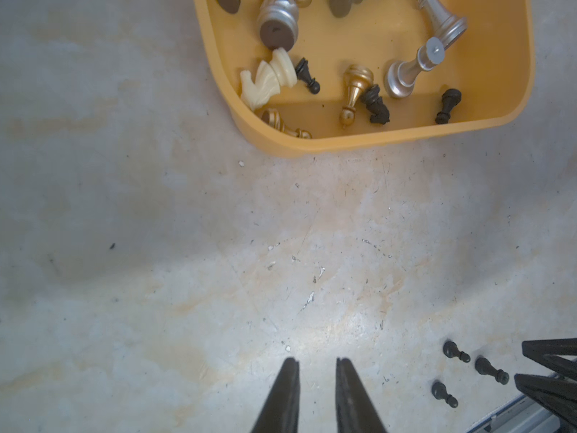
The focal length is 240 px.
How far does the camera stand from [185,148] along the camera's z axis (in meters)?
0.179

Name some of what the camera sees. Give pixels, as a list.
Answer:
- storage box [368,141]

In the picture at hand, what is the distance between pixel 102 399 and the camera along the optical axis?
0.164 meters

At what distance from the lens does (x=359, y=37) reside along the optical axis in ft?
0.692

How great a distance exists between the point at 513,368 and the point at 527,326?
49mm

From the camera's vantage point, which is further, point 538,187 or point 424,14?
point 538,187

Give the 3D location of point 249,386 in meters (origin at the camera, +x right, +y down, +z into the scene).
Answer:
(-0.030, 0.123, 0.186)

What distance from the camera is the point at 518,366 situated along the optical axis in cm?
26.1

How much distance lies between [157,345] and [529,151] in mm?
419

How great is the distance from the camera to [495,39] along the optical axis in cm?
19.8

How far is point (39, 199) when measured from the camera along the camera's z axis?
0.523 ft

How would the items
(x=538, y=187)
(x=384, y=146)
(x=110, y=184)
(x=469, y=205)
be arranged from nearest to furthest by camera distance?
(x=110, y=184), (x=384, y=146), (x=469, y=205), (x=538, y=187)

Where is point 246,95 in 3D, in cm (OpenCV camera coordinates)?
(-2.9, -8.1, 18.1)

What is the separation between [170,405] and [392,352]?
188 mm

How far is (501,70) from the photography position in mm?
197

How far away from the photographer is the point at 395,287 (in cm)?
22.0

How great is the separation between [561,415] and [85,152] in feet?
1.139

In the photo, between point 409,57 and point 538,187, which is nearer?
point 409,57
